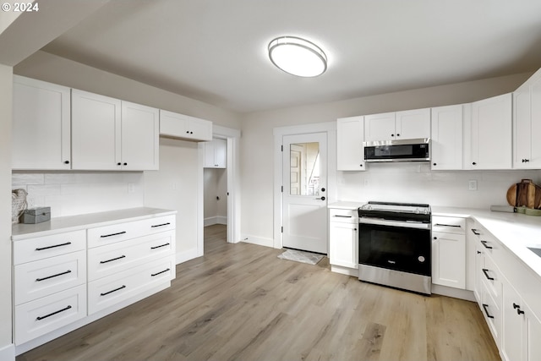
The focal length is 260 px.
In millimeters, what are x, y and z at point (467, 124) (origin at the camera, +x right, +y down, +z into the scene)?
(2202, -625, 2885)

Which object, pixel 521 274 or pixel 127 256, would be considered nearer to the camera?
pixel 521 274

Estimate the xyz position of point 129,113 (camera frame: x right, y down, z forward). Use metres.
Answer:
(-1.53, -0.73, 2.80)

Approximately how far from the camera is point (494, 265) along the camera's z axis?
1864 millimetres

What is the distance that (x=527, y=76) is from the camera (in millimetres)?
2887

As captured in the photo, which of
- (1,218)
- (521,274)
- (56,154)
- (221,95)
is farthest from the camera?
(221,95)

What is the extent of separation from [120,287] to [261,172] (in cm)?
291

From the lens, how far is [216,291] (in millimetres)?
2941

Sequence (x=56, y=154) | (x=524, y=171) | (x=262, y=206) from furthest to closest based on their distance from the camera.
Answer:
1. (x=262, y=206)
2. (x=524, y=171)
3. (x=56, y=154)

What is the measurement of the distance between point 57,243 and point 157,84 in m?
2.19

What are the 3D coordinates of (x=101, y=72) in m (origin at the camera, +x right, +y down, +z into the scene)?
(-1.89, -1.20, 2.87)

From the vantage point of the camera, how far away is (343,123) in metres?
3.64

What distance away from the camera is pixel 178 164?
12.4 ft

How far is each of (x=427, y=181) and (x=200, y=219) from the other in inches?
130

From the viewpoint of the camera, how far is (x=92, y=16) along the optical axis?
1.89 meters

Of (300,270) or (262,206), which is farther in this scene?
(262,206)

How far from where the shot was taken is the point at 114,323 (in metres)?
2.31

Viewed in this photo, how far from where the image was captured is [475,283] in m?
2.55

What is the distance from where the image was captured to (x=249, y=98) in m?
3.94

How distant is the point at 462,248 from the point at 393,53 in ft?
6.96

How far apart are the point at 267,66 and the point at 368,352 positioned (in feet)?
9.08

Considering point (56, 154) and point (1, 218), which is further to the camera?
point (56, 154)

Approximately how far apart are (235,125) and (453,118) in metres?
3.37
